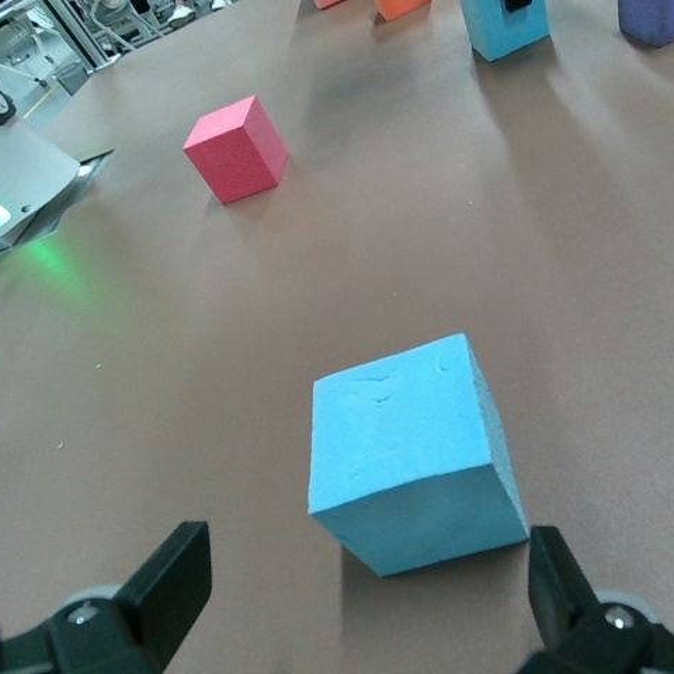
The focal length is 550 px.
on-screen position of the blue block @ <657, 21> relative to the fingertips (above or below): Above.
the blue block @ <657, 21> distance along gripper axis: 25.6 cm.
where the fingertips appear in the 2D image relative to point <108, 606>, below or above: Above.
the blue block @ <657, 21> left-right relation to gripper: Right.
